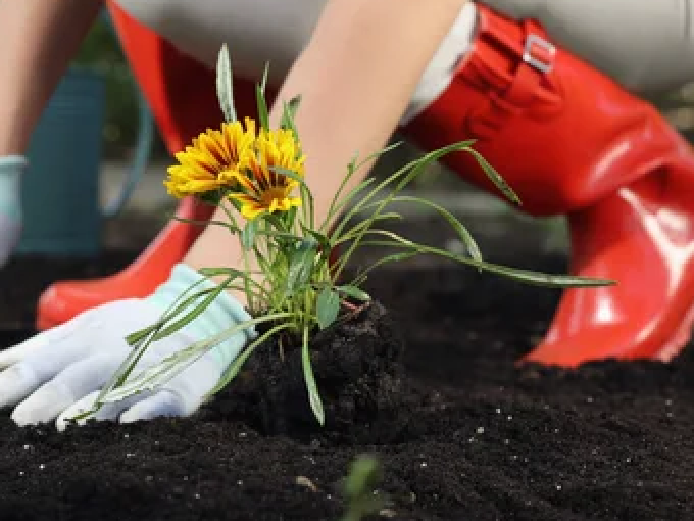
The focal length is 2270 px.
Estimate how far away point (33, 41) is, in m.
1.858
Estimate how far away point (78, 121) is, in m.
2.516
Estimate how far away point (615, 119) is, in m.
1.841
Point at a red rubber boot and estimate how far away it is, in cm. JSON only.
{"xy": [599, 193], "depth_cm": 187.2}
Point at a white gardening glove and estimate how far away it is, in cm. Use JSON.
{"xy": [101, 352], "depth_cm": 151.2}
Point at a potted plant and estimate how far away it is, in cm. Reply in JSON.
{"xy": [301, 278], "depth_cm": 142.1}
